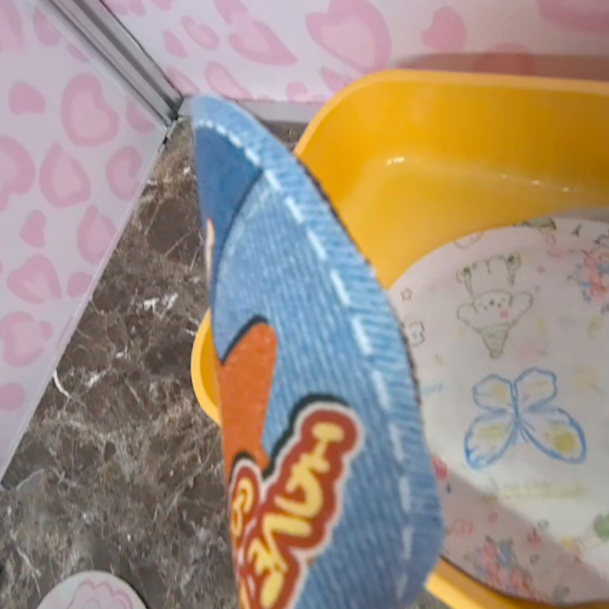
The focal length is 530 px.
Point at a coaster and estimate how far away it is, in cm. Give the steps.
Pixel: (565, 378)
Edges: (530, 226), (607, 598)
Size in pixels = sqrt((607 - 530)^2 + (598 - 226)^2) = 380 px
True size ≈ 19.6 cm
Distance from the camera = focal length * true size / size in pixels = 530 * 19.6 / 380 = 27.3 cm
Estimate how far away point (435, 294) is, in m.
0.34
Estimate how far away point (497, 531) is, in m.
0.27
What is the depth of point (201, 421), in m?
0.44
